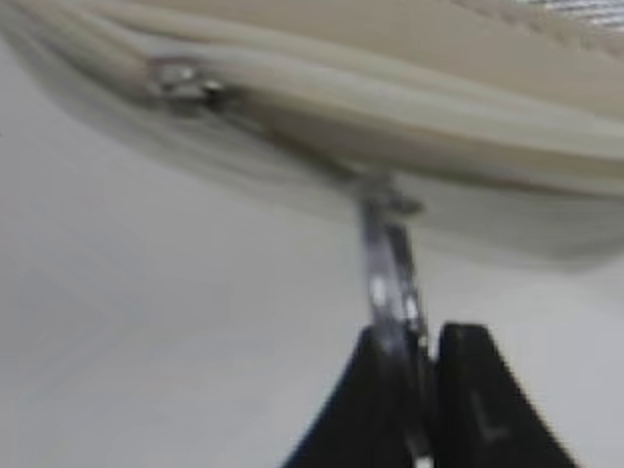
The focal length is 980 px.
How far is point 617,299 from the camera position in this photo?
0.829 ft

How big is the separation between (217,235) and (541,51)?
0.495ft

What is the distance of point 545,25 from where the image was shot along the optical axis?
0.405 feet

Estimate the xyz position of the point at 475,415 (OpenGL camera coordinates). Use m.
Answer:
(0.016, -0.017, -0.095)

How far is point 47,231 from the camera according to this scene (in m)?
0.265

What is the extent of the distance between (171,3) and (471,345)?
5.6cm

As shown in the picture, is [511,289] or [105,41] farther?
[511,289]

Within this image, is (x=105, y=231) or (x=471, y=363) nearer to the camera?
(x=471, y=363)

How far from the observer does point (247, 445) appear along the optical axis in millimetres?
255

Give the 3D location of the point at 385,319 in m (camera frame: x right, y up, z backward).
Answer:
(0.019, -0.022, -0.256)

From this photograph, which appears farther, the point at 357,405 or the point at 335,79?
the point at 335,79

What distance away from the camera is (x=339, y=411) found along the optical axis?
9.7 centimetres

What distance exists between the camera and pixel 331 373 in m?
0.256

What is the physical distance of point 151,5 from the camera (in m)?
0.124

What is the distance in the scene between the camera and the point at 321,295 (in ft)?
0.847

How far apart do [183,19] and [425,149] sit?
0.114ft

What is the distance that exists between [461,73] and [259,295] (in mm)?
145
